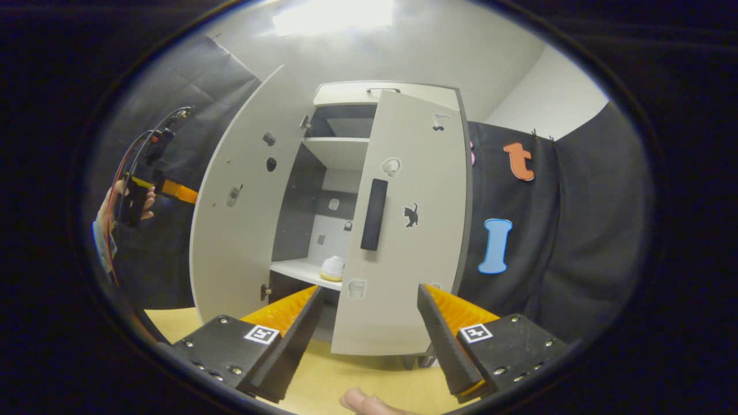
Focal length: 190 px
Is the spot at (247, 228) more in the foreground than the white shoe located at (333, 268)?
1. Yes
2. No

1.

